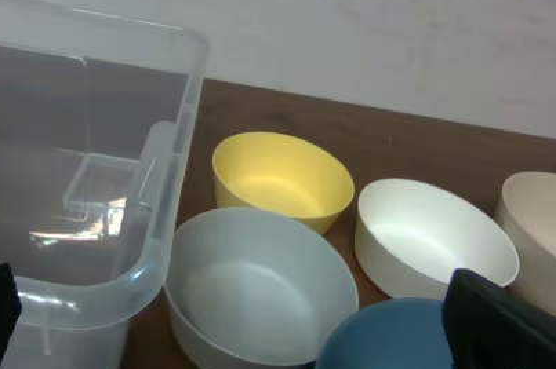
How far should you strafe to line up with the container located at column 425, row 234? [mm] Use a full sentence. The sideways correction needed to align the end effector with the container located at column 425, row 234 is 173 millimeters to the right.
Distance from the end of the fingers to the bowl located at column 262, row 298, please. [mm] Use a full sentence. The Euclidean distance from the gripper fingertips to the bowl located at column 262, row 298 is 223 millimeters.
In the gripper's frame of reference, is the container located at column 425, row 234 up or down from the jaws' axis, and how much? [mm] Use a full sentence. For the arm to point straight at the container located at column 425, row 234, its up/down shift in the end effector's frame is 165 millimeters down.
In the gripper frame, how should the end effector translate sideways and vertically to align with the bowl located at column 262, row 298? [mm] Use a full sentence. Aligning the claw with the bowl located at column 262, row 298 in the gripper frame takes 26 millimeters to the right and 153 millimeters down.
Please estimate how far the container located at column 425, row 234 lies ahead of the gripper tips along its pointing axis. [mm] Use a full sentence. The remaining forward travel before the fingers are even with the container located at column 425, row 234 is 246 millimeters.
